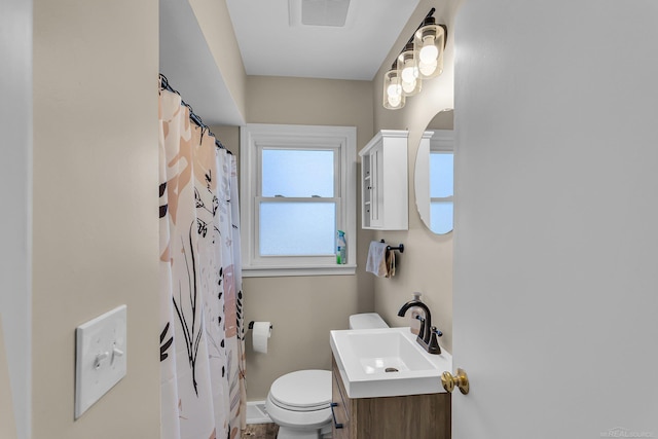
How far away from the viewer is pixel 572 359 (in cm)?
49

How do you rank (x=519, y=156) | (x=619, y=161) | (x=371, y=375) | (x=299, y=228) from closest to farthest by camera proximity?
(x=619, y=161), (x=519, y=156), (x=371, y=375), (x=299, y=228)

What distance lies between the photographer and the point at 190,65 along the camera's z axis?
4.55 ft

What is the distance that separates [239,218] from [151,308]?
1541 millimetres

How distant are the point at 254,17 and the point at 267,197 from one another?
3.87 ft

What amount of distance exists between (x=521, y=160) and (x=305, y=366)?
2.22 metres

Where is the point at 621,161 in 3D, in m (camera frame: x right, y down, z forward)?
(0.39, -0.08, 0.42)

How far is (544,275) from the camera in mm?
545

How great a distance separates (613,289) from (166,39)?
1.48 metres

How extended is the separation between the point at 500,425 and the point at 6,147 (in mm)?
907

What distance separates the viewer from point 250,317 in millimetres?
2352

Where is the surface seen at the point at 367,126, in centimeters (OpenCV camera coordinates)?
(30, -72, 248)

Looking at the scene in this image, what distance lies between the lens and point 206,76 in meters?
1.49

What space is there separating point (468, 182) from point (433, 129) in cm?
74

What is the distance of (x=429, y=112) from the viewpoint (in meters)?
1.50

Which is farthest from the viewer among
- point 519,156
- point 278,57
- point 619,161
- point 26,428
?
point 278,57

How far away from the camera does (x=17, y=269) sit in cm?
34

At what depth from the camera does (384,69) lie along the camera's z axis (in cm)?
219

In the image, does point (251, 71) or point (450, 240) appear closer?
point (450, 240)

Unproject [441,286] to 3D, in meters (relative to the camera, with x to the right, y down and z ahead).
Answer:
(0.49, 0.29, 1.38)

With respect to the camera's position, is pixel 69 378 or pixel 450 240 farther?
pixel 450 240

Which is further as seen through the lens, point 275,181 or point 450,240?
point 275,181

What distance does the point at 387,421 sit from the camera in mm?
1113
